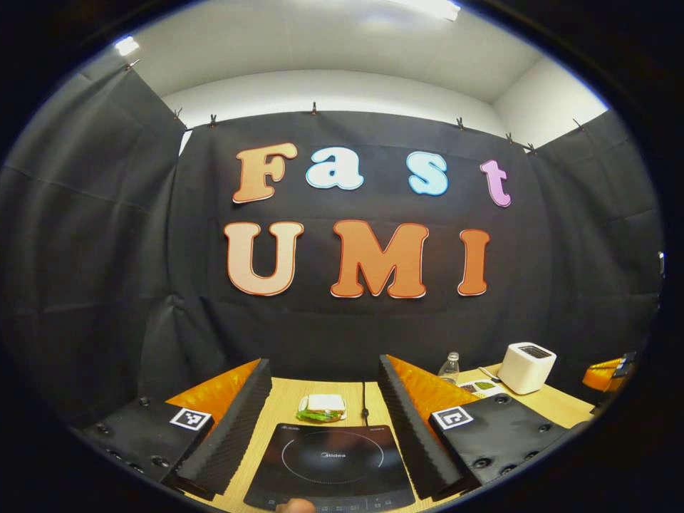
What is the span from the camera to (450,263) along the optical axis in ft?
2.590

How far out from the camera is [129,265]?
53.3 centimetres

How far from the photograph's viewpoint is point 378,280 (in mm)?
769

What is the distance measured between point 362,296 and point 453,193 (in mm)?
588

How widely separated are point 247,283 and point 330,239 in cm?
35.3

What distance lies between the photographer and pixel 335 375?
749mm

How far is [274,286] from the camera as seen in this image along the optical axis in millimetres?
774

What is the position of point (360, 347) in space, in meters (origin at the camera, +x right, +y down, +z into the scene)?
(0.071, 0.368, 0.756)

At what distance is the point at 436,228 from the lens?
0.798m

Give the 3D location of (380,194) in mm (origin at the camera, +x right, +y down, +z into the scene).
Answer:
(147, -258, 810)

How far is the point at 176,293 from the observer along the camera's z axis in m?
0.746

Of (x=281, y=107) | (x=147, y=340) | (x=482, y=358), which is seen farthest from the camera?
(x=281, y=107)

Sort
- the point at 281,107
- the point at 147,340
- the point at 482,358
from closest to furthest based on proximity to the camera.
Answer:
the point at 147,340
the point at 482,358
the point at 281,107

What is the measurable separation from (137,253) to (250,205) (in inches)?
19.47

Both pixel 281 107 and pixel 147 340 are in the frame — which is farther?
pixel 281 107

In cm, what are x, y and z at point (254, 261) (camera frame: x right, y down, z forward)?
(-31.7, 2.2, 78.0)

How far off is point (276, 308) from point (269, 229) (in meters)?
0.325

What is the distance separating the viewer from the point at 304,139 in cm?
83.2

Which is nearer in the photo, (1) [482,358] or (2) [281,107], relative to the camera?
(1) [482,358]

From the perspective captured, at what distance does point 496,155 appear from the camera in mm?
853

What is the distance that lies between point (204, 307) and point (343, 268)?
1.917ft

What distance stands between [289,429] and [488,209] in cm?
111.5
